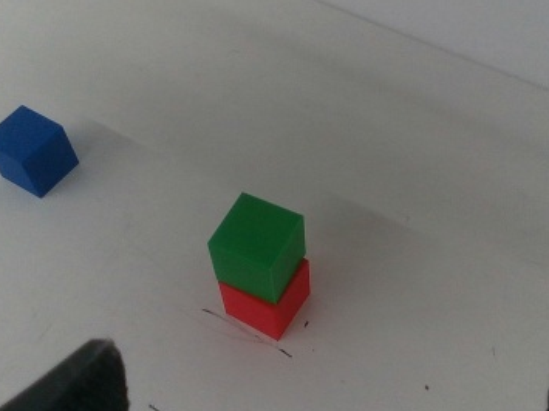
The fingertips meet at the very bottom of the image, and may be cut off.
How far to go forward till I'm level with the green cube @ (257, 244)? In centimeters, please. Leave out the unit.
33.1
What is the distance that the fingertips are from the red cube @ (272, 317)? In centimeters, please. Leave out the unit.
39.8
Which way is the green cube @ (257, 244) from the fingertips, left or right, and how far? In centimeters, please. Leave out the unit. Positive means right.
-3.6
